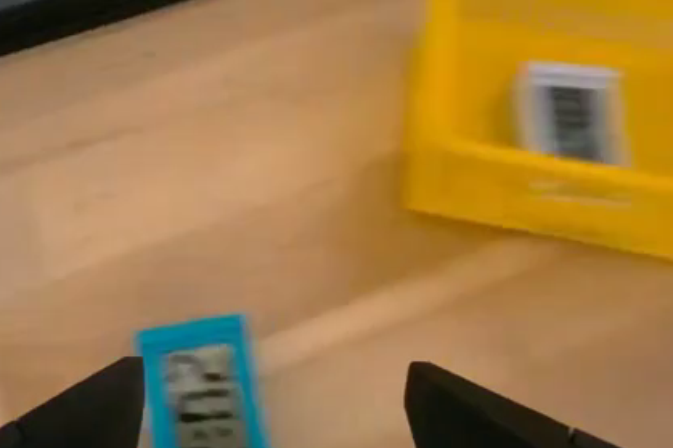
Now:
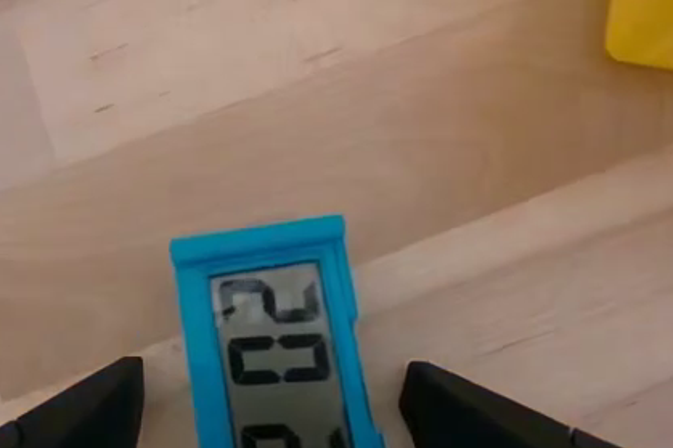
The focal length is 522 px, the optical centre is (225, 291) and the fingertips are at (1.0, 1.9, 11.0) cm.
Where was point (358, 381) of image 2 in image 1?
[251, 416]
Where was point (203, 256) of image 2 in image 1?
[157, 340]
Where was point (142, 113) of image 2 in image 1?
[112, 242]
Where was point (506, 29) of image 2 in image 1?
[348, 190]
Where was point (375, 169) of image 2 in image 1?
[267, 281]
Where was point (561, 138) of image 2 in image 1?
[382, 259]
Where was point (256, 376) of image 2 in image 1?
[192, 416]
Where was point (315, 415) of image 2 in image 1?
[230, 440]
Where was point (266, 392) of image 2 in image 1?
[199, 426]
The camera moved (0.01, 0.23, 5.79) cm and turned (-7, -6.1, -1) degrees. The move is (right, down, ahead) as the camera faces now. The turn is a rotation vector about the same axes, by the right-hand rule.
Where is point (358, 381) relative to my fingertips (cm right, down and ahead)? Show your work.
Same point in image 1: (251, 416)
Lens distortion: small
Without the rotation = (251, 416) rotated by (7, 6.1, 1) degrees = (304, 352)
Parallax in x = 304 - 358 = -54 px
Pixels from centre = 304 - 225 = 79 px
Depth = (focal length · move right - pixels from centre · move ahead) / parallax = (522 · 0.01 - 79 · 5.79) / (-54) = (5.22 - 457.41) / (-54) = -452.19 / (-54) = 8.4 cm
Right of the camera = (x - centre x) · depth / focal length = (358 - 225) · 8.4 / 522 = 2.1 cm
Down from the camera = (y - centre y) · depth / focal length = (381 - 291) · 8.4 / 522 = 1.4 cm
From the fingertips = (right, down, depth) - fingertips = (2.1, 1.4, 8.4) - (1.0, 1.9, 11.0) = (1.1, -0.5, -2.6) cm
If I closed now, would that point be between the fingertips? maybe
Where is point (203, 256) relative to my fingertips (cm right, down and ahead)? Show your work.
Same point in image 1: (157, 340)
Lens distortion: small, but the point shifts too little to triangulate reliably
Estimated depth ≈ 9.3 cm
Right of the camera = (x - centre x) · depth / focal length = (203 - 225) · 9.3 / 522 = -0.4 cm
Down from the camera = (y - centre y) · depth / focal length = (256 - 291) · 9.3 / 522 = -0.6 cm
From the fingertips = (right, down, depth) - fingertips = (-0.4, -0.6, 9.3) - (1.0, 1.9, 11.0) = (-1.4, -2.5, -1.7) cm
If I closed now, would that point be between the fingertips? no
